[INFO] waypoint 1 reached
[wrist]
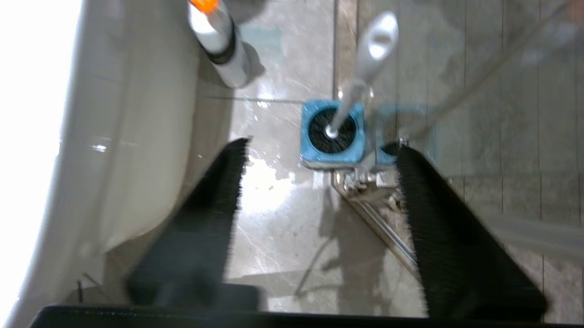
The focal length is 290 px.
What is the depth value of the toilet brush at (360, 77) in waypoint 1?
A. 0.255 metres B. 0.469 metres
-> A
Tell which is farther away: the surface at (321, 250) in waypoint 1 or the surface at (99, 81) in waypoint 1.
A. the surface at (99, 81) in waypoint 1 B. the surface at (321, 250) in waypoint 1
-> B
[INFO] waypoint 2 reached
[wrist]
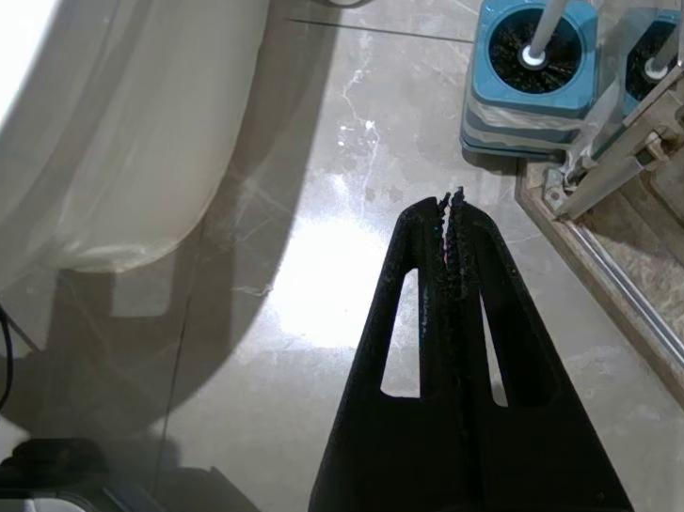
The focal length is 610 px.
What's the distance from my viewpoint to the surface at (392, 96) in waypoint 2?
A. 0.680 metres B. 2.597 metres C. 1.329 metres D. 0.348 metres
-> A
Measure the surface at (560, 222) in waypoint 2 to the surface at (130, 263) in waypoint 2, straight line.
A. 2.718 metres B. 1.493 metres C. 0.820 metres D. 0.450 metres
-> D
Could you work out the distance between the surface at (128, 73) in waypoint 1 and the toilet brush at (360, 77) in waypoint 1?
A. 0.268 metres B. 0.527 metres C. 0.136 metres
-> A
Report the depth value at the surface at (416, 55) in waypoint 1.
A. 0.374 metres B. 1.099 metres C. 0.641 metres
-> C
